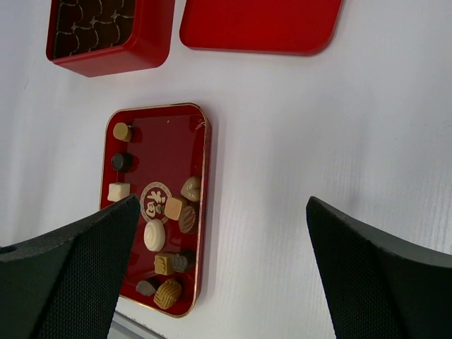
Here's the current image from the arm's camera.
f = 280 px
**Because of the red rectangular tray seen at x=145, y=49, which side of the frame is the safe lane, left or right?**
Right

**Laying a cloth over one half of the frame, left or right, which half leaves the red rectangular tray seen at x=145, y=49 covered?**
Left

